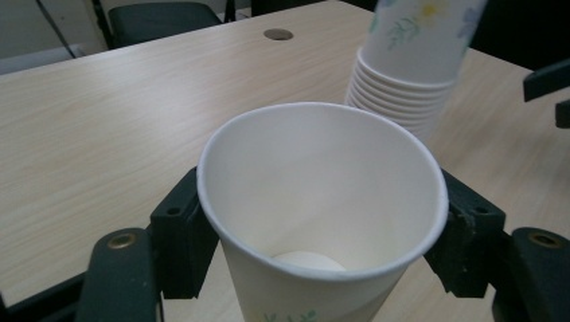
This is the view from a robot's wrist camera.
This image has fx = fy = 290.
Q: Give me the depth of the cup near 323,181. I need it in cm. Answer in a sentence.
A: Relative to the camera, the cup near 323,181 sits at a depth of 11 centimeters.
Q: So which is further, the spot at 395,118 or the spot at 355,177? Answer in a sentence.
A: Of the spot at 395,118 and the spot at 355,177, the more remote from the camera is the spot at 395,118.
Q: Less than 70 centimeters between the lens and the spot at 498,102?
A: Yes
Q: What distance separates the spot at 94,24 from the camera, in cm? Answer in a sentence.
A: The z-distance from the camera to the spot at 94,24 is 108 centimeters.
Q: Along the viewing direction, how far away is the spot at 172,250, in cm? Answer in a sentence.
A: The range from the camera to the spot at 172,250 is 7 centimeters.
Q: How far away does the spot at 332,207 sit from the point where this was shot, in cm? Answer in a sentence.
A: In this image, the depth of the spot at 332,207 is roughly 11 centimeters.
